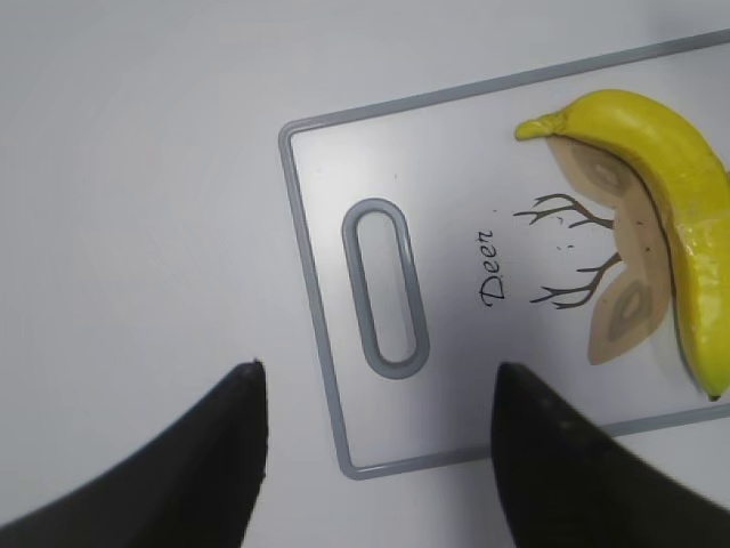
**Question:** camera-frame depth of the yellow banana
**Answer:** Maybe 11.6 inches.

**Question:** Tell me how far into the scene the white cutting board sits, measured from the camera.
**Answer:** 13.4 inches.

